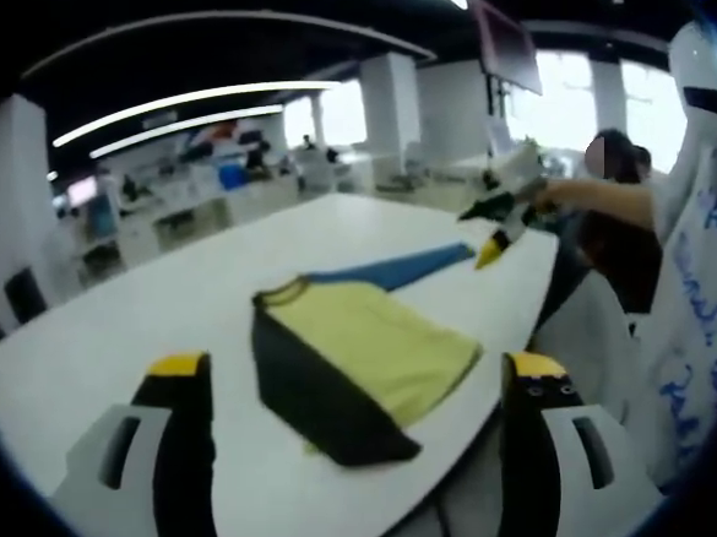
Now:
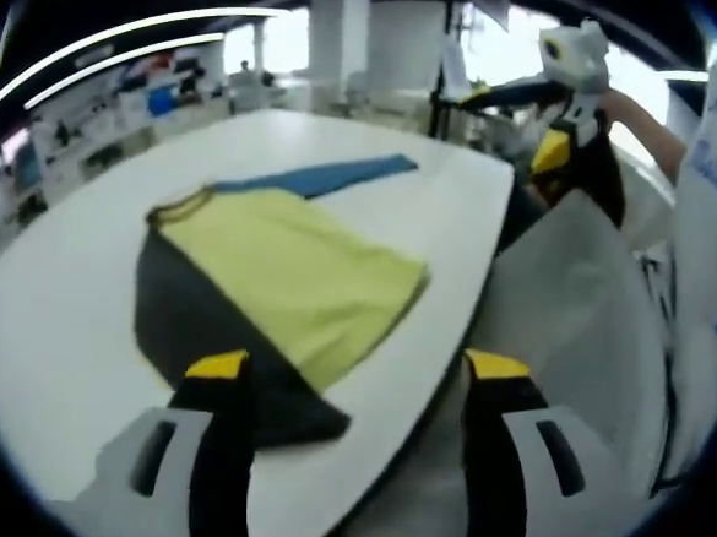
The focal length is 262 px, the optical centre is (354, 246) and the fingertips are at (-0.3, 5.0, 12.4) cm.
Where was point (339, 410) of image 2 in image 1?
[413, 441]
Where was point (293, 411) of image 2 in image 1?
[383, 440]
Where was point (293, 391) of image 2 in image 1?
[382, 427]
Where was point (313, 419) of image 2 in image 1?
[396, 445]
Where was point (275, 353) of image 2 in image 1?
[372, 404]
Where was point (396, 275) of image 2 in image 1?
[456, 352]
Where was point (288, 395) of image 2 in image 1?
[378, 430]
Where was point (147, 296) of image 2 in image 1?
[266, 364]
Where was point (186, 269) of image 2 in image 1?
[295, 344]
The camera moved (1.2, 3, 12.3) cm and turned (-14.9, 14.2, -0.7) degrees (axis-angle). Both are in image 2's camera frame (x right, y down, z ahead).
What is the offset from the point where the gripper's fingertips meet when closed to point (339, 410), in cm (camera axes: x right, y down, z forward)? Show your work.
In image 1: (413, 441)
Lens distortion: too large to triangulate
Depth ≈ 18.5 cm
Right of the camera ≈ -1.2 cm
Down from the camera ≈ 13.5 cm
Offset = (right, down, depth) - fingertips = (-1.2, 13.5, 18.5) - (-0.3, 5.0, 12.4) = (-0.9, 8.5, 6.1) cm
Between the fingers? no
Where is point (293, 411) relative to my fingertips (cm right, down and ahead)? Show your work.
In image 1: (383, 440)
Lens distortion: too large to triangulate
Depth ≈ 16.4 cm
Right of the camera ≈ -4.5 cm
Down from the camera ≈ 12.4 cm
Offset = (right, down, depth) - fingertips = (-4.5, 12.4, 16.4) - (-0.3, 5.0, 12.4) = (-4.2, 7.4, 4.0) cm
Between the fingers? no
